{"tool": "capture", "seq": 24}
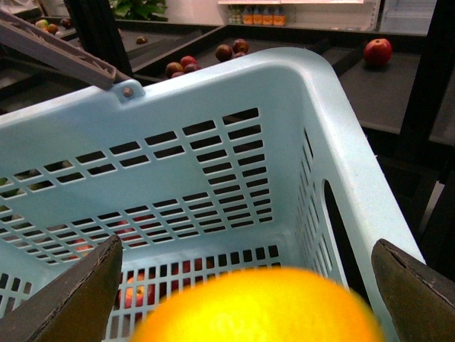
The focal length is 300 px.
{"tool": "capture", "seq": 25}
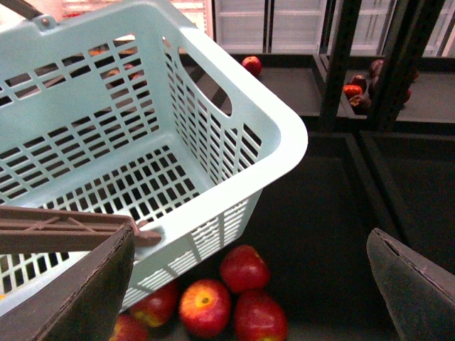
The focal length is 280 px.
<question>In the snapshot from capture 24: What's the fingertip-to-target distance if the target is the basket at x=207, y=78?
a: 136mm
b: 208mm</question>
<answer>a: 136mm</answer>
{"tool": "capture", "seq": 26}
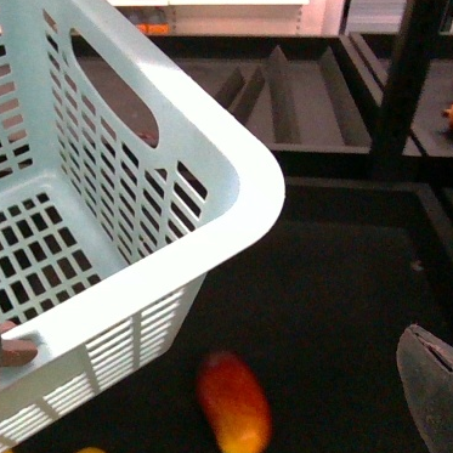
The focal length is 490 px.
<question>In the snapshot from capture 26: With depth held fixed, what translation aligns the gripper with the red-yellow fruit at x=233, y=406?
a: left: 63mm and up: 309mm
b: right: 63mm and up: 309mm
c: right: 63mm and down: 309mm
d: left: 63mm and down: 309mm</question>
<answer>c: right: 63mm and down: 309mm</answer>
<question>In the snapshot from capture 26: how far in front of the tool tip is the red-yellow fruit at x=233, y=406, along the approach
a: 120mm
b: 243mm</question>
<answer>b: 243mm</answer>
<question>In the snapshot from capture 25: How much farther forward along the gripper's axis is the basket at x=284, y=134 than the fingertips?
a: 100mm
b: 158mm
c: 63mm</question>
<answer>a: 100mm</answer>
